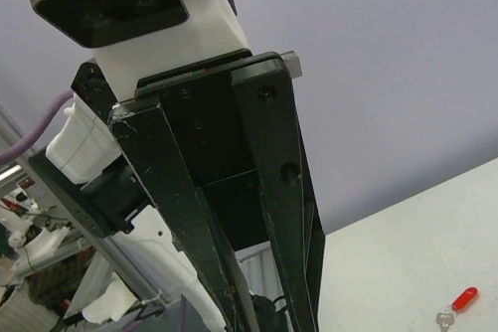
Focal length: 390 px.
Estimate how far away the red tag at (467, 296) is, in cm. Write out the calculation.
Actual span: about 4.5 cm
Edge pixels: (452, 310), (477, 288)
Apparent span = sqrt((477 - 452)^2 + (310 - 288)^2) = 33 px
Depth = focal length * actual span / apparent span = 390 * 4.5 / 33 = 53.2 cm
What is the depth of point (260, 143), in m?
0.140
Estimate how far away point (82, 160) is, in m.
0.414
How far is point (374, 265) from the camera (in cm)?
66.2
